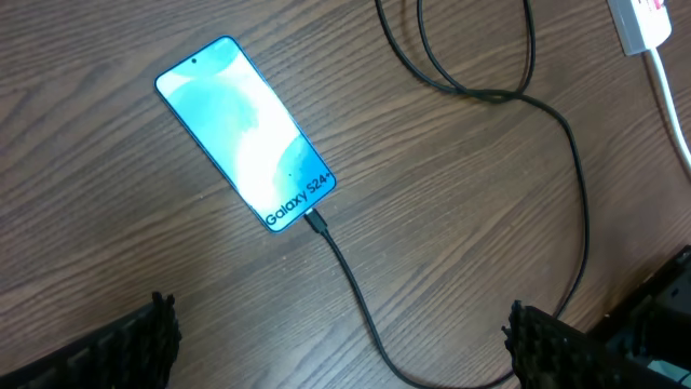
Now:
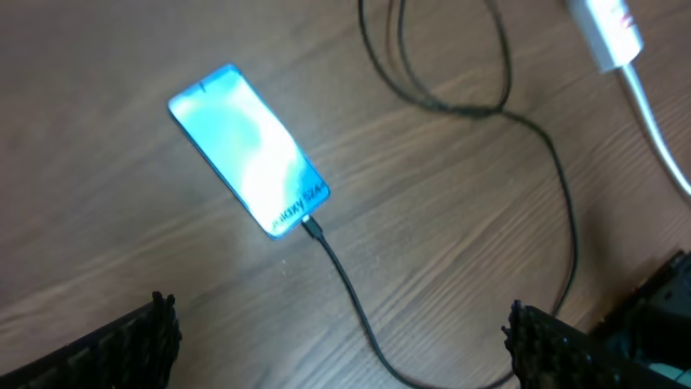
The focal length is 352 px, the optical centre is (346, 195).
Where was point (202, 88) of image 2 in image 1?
[194, 63]
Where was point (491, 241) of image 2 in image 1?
[503, 235]
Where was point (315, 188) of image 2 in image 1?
[320, 178]
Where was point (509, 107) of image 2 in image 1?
[529, 91]
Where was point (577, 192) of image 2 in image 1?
[592, 185]
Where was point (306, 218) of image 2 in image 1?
[309, 211]
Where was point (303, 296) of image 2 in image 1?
[305, 294]
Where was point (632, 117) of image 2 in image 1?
[654, 105]
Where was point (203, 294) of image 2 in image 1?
[196, 292]
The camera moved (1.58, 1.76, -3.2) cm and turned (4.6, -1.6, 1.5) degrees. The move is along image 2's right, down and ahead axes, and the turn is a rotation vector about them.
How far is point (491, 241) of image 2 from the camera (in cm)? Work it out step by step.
Match in image 1: (503, 235)
Lens distortion: small
Corrected for the turn = (503, 235) rotated by (-4.6, 1.6, -1.5) degrees = (518, 260)
Disparity in x = 518 - 491 = 27 px
Pixels from centre = 518 - 346 = 172 px
Depth = (focal length * move right - pixels from centre * move ahead) / disparity = (352 * 1.58 - 172 * (-3.2)) / 27 = (556.16 - (-550.4)) / 27 = 1106.56 / 27 = 41.0 cm
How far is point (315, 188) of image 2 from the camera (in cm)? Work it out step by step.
Match in image 1: (320, 178)
Lens distortion: small
Corrected for the turn = (320, 178) rotated by (-4.6, 1.6, -1.5) degrees = (330, 207)
Disparity in y = 207 - 188 = 19 px
Pixels from centre = 207 - 195 = 12 px
Depth = (focal length * move down - pixels from centre * move ahead) / disparity = (352 * 1.76 - 12 * (-3.2)) / 19 = (619.52 - (-38.4)) / 19 = 657.92 / 19 = 34.6 cm
